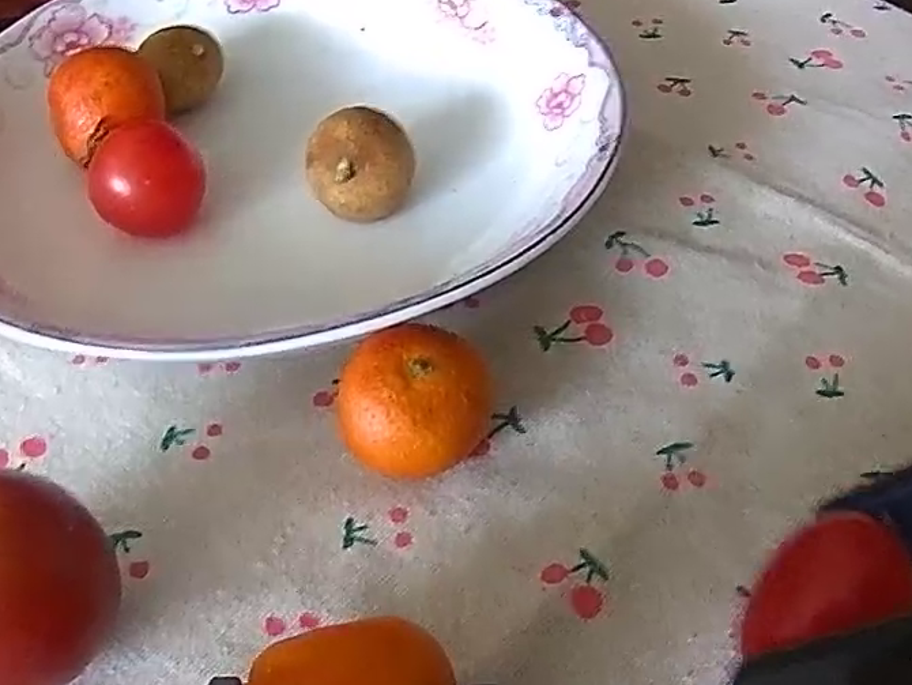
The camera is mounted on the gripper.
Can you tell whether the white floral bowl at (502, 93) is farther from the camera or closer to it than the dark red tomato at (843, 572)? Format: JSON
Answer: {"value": "farther"}
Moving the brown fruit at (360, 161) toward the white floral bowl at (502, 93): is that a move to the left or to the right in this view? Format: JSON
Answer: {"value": "right"}
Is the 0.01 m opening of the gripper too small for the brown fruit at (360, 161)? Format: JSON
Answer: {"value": true}
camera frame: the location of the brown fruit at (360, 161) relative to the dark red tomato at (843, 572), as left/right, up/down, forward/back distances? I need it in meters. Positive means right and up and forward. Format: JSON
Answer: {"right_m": -0.077, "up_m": 0.089, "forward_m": 0.082}
